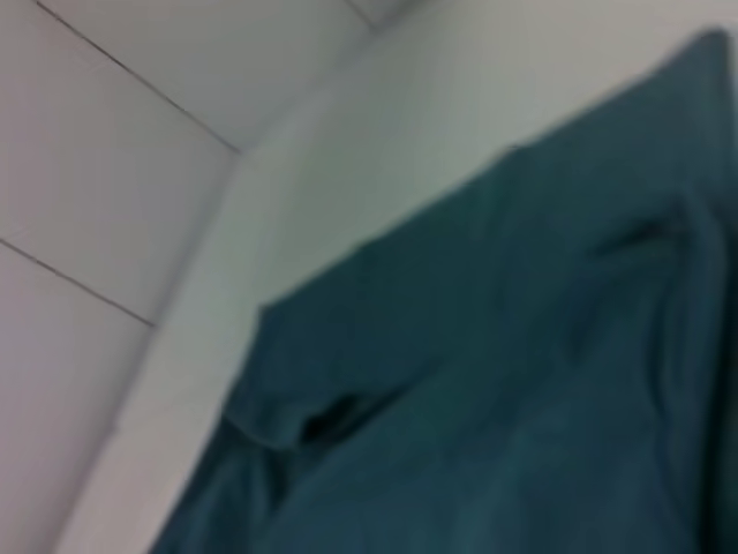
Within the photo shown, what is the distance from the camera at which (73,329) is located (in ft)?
3.579

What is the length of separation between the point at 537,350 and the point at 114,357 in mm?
866

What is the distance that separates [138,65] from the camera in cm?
126.7

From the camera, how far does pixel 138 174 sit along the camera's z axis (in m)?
1.251

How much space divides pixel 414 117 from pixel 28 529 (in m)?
0.759

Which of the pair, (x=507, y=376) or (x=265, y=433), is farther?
(x=265, y=433)

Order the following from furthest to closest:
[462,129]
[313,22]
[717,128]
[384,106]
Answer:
[313,22]
[384,106]
[462,129]
[717,128]

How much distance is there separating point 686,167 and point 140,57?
42.56 inches

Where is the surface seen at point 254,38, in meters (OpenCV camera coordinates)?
(-0.206, -0.411, 1.196)

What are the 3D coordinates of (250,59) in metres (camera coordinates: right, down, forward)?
(-0.218, -0.387, 1.229)

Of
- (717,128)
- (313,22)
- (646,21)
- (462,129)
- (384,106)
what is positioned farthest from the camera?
(313,22)

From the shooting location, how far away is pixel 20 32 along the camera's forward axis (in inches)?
46.18

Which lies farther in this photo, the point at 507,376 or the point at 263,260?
the point at 263,260

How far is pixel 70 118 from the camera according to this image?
1.195 meters

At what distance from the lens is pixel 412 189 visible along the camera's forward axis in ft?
2.320

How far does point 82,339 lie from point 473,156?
73.5cm

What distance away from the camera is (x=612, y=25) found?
59.0 centimetres

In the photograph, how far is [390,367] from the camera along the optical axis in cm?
53.7

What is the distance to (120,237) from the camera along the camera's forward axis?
1191mm

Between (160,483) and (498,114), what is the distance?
1.733 ft

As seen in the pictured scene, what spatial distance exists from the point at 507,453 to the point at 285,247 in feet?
1.823

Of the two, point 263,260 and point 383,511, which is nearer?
point 383,511

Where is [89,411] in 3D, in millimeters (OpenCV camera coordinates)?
(-433, 198, 1068)
